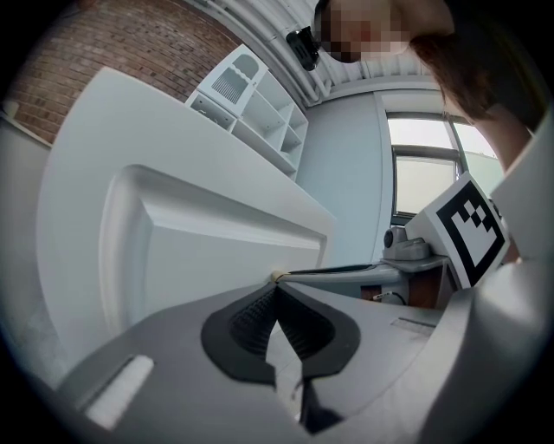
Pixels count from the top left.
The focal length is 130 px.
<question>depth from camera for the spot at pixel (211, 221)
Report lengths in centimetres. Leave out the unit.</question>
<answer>10.3</answer>
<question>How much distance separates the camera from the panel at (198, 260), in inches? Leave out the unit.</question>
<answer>3.8</answer>
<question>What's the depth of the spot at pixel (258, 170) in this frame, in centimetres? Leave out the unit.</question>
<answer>11.6</answer>
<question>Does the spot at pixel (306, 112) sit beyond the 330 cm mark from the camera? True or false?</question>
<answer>False.</answer>
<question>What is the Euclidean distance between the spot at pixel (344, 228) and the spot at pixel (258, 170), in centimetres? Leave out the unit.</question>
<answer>117.3</answer>
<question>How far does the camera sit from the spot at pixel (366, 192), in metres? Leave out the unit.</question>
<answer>1.045</answer>
